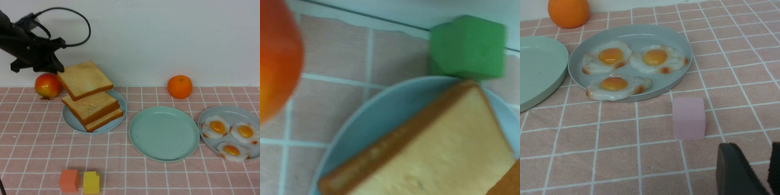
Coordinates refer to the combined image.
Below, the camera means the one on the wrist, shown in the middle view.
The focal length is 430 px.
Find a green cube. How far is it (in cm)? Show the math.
Location: (468, 46)
Edges: (428, 43), (505, 51)
Apparent span = √((505 - 428)² + (51 - 43)²) = 77 px
Physical span ≈ 5.0 cm
Distance = focal length × physical span / apparent span = 430 × 5.0 / 77 = 27.9 cm
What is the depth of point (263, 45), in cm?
17.1
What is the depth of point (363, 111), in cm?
25.3
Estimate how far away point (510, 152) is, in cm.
26.1
